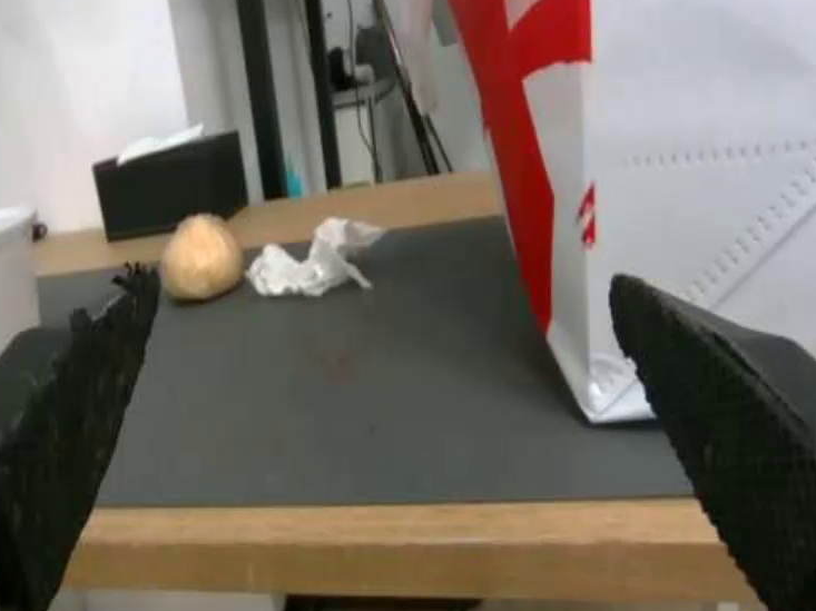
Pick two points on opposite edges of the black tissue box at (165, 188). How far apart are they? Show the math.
Actual span ≈ 23.1 cm
Opposite edges: (101, 204), (243, 171)
Span in pixels = √((243 − 101)² + (204 − 171)²) = 146 px
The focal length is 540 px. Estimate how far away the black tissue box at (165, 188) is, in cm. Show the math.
Depth = focal length × actual span ÷ span in pixels = 540 × 23.1 ÷ 146 = 85.4 cm
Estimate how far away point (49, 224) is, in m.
1.032
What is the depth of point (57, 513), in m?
0.084
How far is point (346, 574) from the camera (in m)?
0.249
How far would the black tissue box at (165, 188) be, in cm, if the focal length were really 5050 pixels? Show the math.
Depth = focal length × actual span ÷ span in pixels = 5050 × 23.1 ÷ 146 = 799.0 cm
